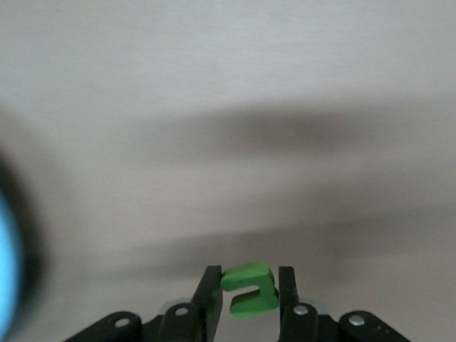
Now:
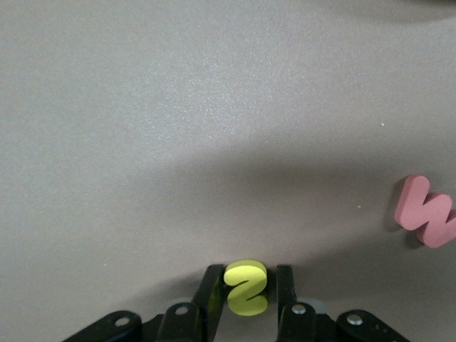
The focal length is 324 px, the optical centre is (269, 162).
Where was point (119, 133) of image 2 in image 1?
[452, 159]
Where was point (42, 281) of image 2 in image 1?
[360, 257]
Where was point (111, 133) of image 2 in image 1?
[445, 158]
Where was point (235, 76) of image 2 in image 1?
out of view
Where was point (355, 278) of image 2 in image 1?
out of view
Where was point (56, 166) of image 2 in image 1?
[395, 176]
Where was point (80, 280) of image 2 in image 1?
[388, 261]
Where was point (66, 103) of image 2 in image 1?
[418, 129]
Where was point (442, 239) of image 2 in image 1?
out of view
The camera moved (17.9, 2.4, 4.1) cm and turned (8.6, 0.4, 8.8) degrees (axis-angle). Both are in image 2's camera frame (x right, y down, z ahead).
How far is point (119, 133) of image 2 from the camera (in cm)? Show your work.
In image 1: (452, 159)
Lens distortion: small
Without the rotation = (452, 159) rotated by (-8.6, -0.4, -8.8) degrees = (451, 180)
Disparity in x = 451 - 119 = 332 px
Pixels from centre = 451 - 269 = 182 px
Depth = (focal length * move right - pixels from centre * move ahead) / disparity = (324 * 17.9 - 182 * 4.1) / 332 = (5799.6 - 746.2) / 332 = 5053.4 / 332 = 15.2 cm
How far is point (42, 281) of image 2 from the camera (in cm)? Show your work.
In image 1: (360, 257)
Lens distortion: small
Without the rotation = (360, 257) rotated by (-8.6, -0.4, -8.8) degrees = (380, 296)
Disparity in x = 380 - 42 = 338 px
Pixels from centre = 380 - 269 = 111 px
Depth = (focal length * move right - pixels from centre * move ahead) / disparity = (324 * 17.9 - 111 * 4.1) / 338 = (5799.6 - 455.1) / 338 = 5344.5 / 338 = 15.8 cm
